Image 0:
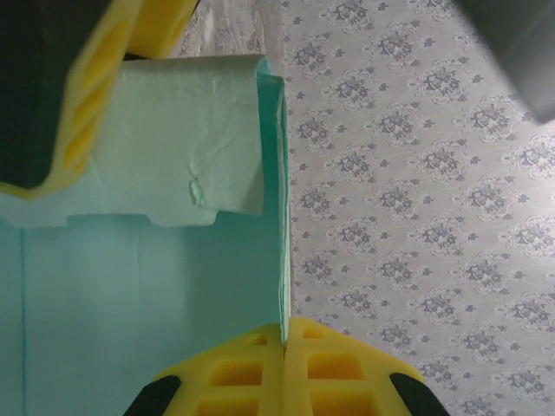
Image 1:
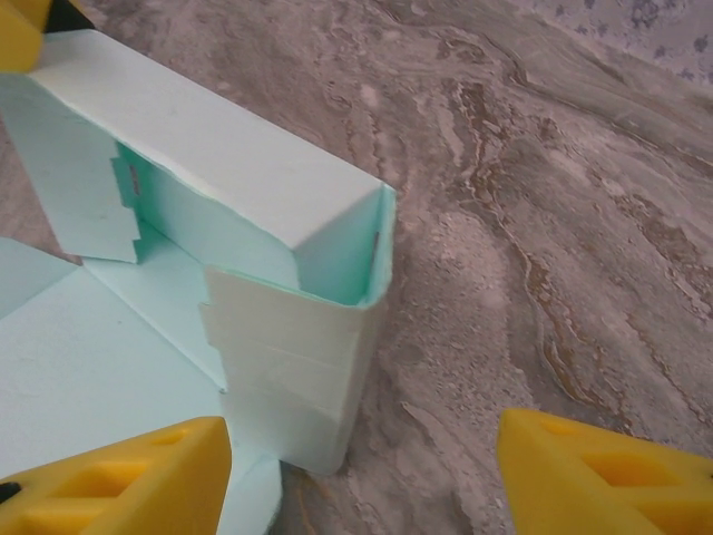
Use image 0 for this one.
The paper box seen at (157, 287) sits 5in from the camera.
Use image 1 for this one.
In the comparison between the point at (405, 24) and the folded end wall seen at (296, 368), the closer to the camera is the folded end wall seen at (296, 368).
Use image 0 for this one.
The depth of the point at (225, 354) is 3in.
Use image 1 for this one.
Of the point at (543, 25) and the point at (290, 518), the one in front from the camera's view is the point at (290, 518).
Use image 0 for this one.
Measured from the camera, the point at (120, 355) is 5in away.
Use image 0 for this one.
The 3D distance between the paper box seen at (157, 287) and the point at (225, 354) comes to 2in.
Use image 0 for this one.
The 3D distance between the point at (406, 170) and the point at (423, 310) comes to 9in.
